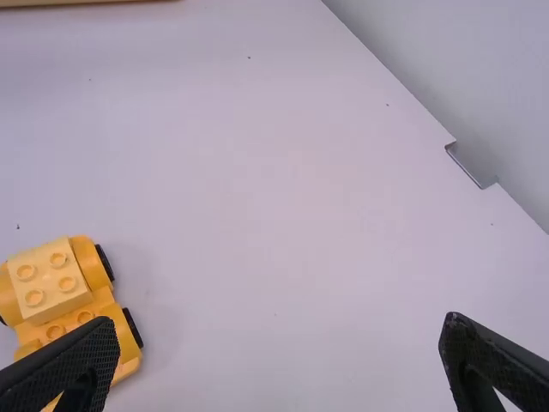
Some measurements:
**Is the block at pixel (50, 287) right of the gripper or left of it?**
Left.

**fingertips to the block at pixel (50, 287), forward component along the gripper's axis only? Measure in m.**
0.074 m.

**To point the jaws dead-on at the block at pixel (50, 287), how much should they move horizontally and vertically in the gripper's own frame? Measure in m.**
Left: 0.123 m, down: 0.044 m.

